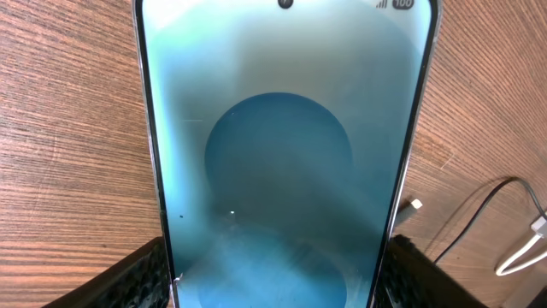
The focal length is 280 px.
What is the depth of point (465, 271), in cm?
43.0
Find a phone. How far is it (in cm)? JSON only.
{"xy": [284, 79], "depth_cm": 6.9}
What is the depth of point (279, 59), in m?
0.067
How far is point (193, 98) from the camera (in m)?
0.070
